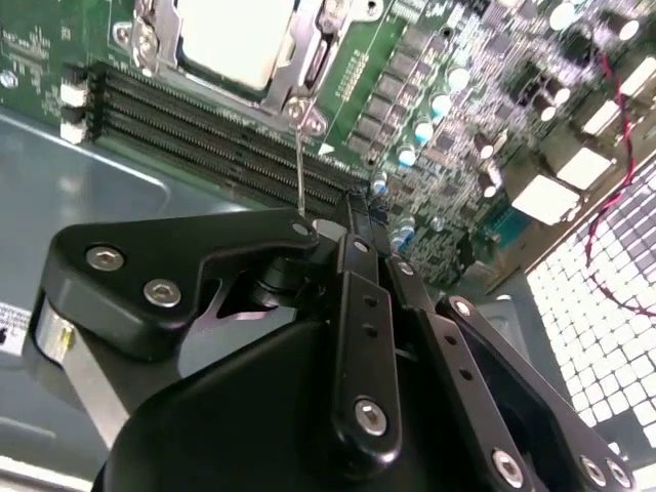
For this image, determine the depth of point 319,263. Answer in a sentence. Relative to the camera, point 319,263 sits at a depth of 11.1 cm.
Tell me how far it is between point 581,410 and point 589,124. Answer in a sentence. distance from point 581,410 to point 589,124 is roughly 11.2 cm
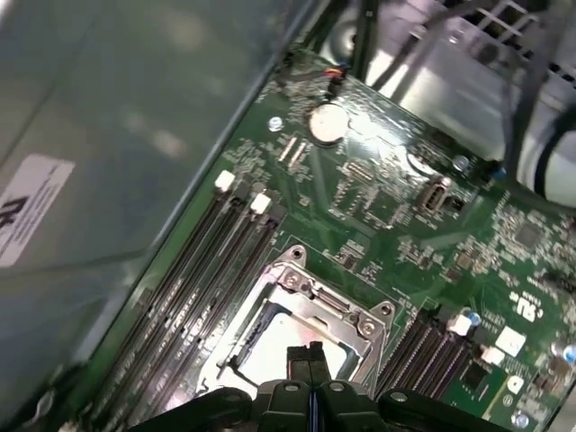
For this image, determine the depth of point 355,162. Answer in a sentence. Relative to the camera, point 355,162 sits at a depth of 19.0 cm.
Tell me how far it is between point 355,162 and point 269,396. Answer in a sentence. distance from point 355,162 to point 269,396 is roughly 12.6 cm
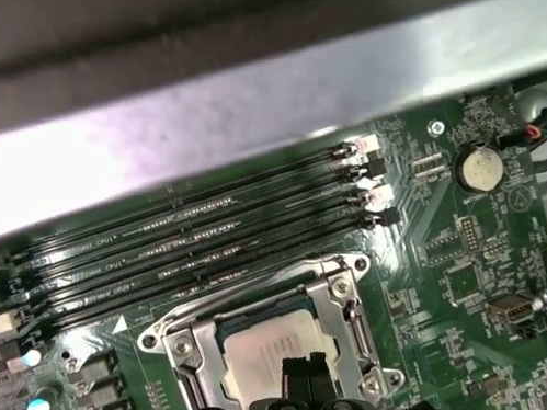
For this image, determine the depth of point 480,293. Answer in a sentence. Relative to the camera, point 480,293 sits at a depth of 20.1 cm.
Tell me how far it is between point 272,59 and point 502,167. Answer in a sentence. distance from point 272,59 to point 502,167 is roughly 19.6 cm
